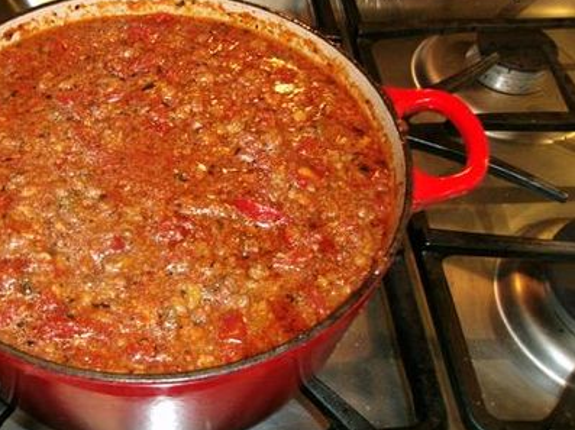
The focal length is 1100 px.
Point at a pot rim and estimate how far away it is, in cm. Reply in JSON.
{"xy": [174, 375], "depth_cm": 49.9}
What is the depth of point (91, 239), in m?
0.60
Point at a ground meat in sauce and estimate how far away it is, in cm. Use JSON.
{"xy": [145, 196], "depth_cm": 61.6}
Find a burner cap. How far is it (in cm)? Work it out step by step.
Location: (517, 48)
Edges: (478, 41), (555, 52)
Apparent span = sqrt((555 - 478)**2 + (52 - 41)**2) = 78 px
Physical span ~ 5.3 cm
Depth = focal length * physical span / apparent span = 1100 * 5.3 / 78 = 74.7 cm
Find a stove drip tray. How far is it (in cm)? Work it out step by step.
Location: (501, 78)
Edges: (417, 45), (567, 106)
Apparent span = sqrt((567 - 417)**2 + (106 - 45)**2) = 162 px
Physical span ~ 11.1 cm
Depth = focal length * physical span / apparent span = 1100 * 11.1 / 162 = 75.4 cm
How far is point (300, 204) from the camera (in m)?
0.61
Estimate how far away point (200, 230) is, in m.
0.60
